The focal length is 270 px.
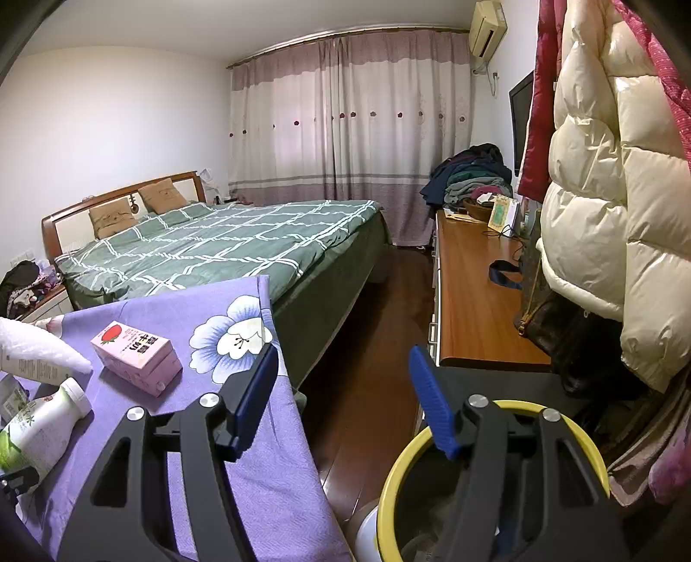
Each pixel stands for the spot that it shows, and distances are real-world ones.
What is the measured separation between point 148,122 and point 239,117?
1.277 meters

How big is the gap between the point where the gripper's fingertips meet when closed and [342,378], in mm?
1187

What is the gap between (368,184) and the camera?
267.6 cm

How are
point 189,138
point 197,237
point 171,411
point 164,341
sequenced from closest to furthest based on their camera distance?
point 171,411 < point 164,341 < point 197,237 < point 189,138

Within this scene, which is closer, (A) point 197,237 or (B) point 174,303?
(B) point 174,303

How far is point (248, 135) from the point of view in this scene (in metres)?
2.833

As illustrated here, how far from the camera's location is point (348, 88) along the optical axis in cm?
231.0

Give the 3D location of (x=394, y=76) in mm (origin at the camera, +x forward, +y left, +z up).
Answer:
(2114, -540, 2147)

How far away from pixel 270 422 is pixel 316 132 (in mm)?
3046

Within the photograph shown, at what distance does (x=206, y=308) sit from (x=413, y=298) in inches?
68.40

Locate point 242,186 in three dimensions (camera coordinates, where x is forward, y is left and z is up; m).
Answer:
(3.111, 1.305, 1.248)

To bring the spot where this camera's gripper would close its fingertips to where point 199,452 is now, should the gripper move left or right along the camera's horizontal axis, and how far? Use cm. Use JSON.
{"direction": "left", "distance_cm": 3.8}

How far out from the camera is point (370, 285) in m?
2.116

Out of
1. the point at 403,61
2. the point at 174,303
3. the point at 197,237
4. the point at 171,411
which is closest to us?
the point at 171,411

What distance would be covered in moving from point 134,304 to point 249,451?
0.308 metres

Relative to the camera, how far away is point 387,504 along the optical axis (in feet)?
0.486

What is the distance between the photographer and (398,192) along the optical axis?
102.12 inches

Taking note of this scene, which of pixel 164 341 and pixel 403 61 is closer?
pixel 164 341

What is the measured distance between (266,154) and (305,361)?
9.226 feet

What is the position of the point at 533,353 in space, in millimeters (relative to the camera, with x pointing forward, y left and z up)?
(439, -403, -150)

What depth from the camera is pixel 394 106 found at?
2271mm

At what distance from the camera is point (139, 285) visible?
841 millimetres

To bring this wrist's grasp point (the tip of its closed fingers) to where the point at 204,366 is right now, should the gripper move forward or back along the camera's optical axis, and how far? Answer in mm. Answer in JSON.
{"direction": "forward", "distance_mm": 105}

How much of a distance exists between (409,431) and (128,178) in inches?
115.67

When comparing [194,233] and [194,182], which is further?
[194,182]

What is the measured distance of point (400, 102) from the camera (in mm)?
2231

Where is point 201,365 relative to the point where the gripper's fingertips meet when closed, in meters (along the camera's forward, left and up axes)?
(0.105, 0.145, -0.048)
